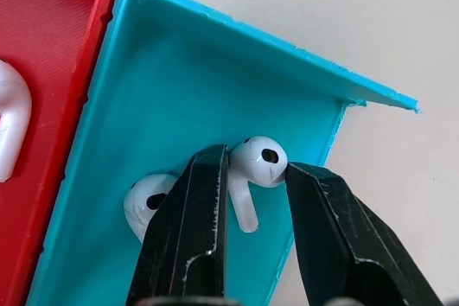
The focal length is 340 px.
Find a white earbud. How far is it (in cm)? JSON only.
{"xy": [149, 191], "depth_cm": 9.6}
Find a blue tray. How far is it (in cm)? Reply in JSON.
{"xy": [188, 79], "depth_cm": 9.9}
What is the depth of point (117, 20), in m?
0.069
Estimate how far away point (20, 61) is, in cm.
8.7
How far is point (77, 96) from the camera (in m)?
0.074
